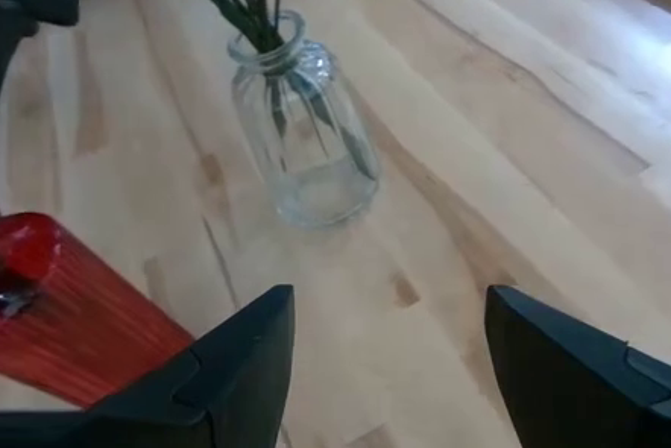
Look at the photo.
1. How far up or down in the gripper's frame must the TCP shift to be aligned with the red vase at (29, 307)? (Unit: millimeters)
down: 25mm
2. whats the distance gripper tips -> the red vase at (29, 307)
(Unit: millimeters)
126mm
